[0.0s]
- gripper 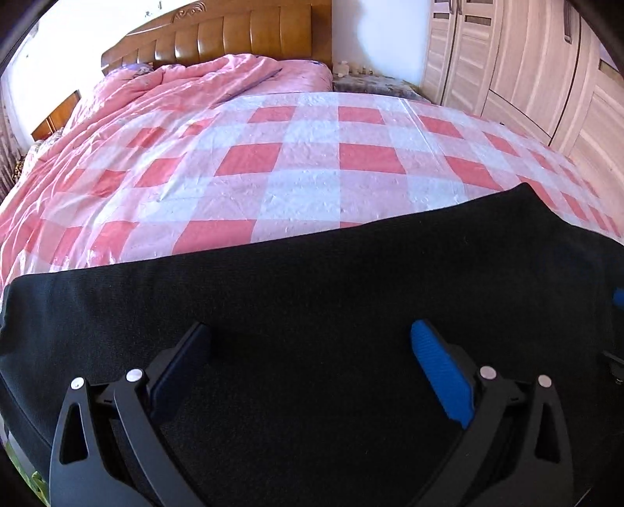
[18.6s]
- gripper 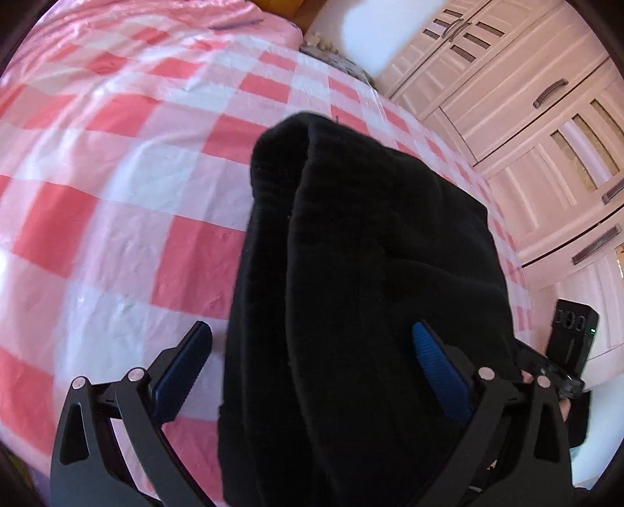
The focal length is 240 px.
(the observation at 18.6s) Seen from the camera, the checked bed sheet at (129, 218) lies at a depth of 11.3 cm.
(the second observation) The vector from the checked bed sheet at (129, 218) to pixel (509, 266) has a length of 64.3 cm.
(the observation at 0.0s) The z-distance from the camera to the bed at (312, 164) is 20.7 cm.
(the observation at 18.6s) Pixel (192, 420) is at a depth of 9.2 cm.
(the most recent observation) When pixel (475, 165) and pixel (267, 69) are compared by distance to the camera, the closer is pixel (267, 69).
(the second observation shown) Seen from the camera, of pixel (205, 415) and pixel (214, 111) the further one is pixel (214, 111).
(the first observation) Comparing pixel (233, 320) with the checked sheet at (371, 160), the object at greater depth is the checked sheet at (371, 160).
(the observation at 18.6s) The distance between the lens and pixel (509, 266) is 41.9 cm.
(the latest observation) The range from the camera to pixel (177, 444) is 8.2 cm.
